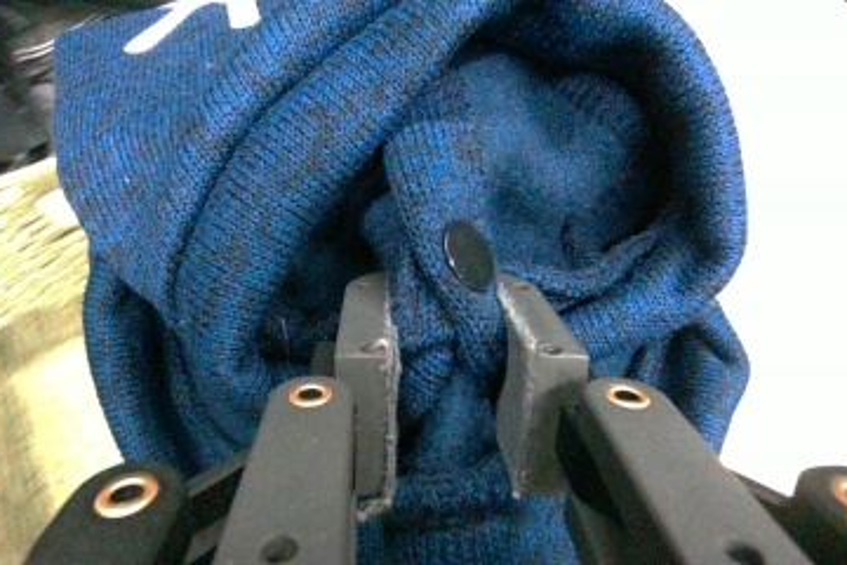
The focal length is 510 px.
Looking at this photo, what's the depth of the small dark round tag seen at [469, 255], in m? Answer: 0.089m from the camera.
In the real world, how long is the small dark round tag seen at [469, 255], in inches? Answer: 0.5in end to end.
